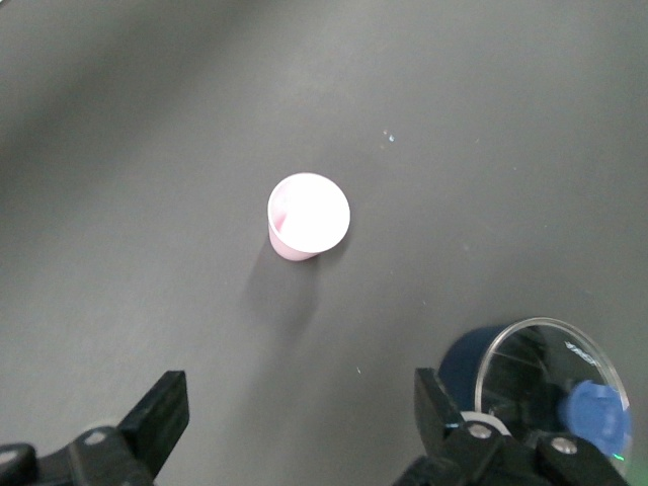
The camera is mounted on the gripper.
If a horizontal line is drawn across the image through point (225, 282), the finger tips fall below it.
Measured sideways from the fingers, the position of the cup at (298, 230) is 2.2 centimetres left.
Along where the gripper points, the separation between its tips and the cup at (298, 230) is 27.2 centimetres.
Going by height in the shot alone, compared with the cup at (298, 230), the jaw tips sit lower.
